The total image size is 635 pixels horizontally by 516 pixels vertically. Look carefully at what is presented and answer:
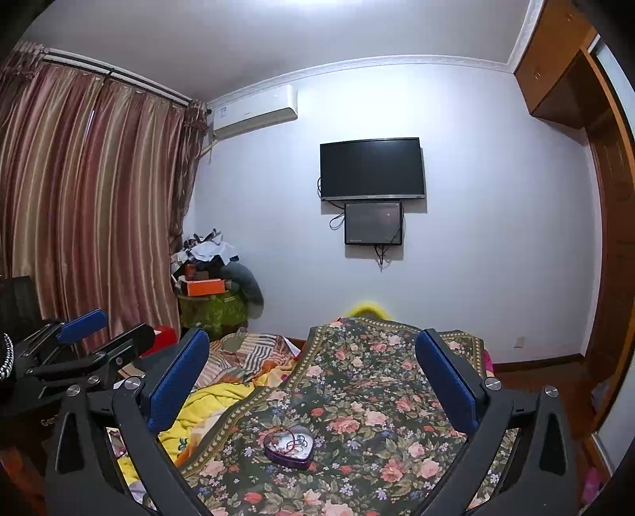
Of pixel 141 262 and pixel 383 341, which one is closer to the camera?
pixel 383 341

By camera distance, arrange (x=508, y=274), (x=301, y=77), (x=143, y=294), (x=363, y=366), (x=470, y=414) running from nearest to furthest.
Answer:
1. (x=470, y=414)
2. (x=363, y=366)
3. (x=508, y=274)
4. (x=143, y=294)
5. (x=301, y=77)

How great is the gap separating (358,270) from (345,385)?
1.08 m

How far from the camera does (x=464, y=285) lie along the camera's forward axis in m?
1.46

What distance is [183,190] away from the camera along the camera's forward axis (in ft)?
6.71

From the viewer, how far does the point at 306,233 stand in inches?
72.80

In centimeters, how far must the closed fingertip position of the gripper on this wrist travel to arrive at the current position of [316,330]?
87.5

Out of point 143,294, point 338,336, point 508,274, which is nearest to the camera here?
point 338,336

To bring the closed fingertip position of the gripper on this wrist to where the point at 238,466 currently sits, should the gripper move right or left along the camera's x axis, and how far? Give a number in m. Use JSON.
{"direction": "left", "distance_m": 0.134}

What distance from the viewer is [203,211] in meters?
2.20

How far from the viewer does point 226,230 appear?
2.10 meters

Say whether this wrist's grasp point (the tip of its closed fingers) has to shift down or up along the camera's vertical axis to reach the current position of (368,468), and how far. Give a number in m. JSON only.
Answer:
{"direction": "down", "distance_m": 0.353}

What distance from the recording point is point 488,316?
1.40m

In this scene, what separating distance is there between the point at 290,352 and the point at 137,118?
89.52 inches

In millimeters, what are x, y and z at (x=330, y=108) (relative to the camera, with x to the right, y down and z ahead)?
(170, -1246, 1706)

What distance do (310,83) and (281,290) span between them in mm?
1834

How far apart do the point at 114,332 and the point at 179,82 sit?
224.9 centimetres

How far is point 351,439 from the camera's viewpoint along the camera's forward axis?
1.296ft

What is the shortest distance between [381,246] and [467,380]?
5.404 feet

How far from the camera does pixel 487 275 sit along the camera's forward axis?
138.8 cm

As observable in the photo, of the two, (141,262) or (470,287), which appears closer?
(470,287)

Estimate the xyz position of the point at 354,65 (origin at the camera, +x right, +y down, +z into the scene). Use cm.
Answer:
(38.6, -170.3, 158.4)

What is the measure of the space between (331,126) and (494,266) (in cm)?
161.5

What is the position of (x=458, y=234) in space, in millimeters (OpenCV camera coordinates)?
(1024, -194, 1451)

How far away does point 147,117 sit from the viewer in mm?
1565

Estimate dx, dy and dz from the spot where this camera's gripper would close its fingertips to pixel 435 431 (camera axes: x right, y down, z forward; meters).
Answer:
(0.267, 0.324, 0.250)

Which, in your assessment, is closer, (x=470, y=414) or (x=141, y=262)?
(x=470, y=414)
